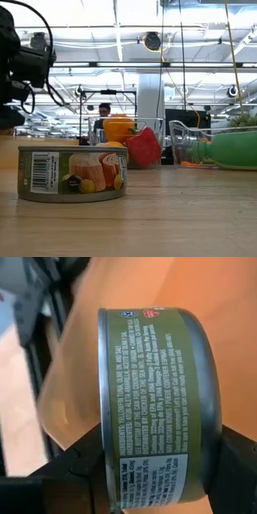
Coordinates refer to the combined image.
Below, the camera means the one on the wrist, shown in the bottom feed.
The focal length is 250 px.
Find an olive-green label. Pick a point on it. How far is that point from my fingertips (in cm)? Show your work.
Where the fingertips would meet: pixel (153, 422), depth ≈ 11.0 cm
Olive-green label: pixel (156, 392), depth ≈ 7.2 cm
Forward = object depth - fingertip depth = 7.2 - 11.0 = -3.8 cm
Right of the fingertips ≈ -0.3 cm
Down from the fingertips ≈ -1.5 cm
Straight-line distance = √(forward² + right² + down²) = √((-3.8)² + (-0.3)² + (-1.5)²) = 4.1 cm
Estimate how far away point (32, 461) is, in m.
0.290
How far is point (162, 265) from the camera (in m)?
0.199
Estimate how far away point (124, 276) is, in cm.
20.9
